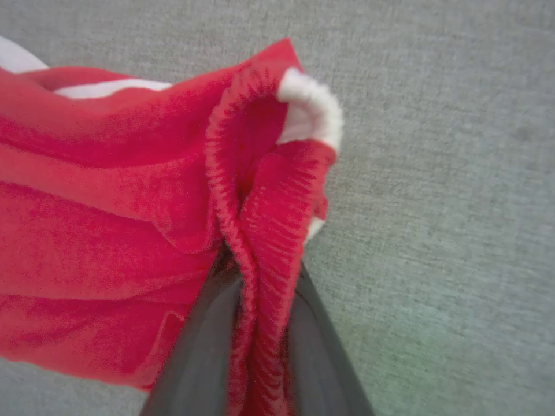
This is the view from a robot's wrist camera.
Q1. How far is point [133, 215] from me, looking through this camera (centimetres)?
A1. Its depth is about 9.7cm.

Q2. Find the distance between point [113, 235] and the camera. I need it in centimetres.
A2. Its depth is about 10.4cm.

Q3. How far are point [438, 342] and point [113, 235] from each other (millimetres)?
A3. Approximately 119mm.

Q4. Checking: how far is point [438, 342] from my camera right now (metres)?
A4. It's about 0.095m away.

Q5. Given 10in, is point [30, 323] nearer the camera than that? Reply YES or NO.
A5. YES

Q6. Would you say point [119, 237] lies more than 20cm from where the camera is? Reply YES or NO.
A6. NO

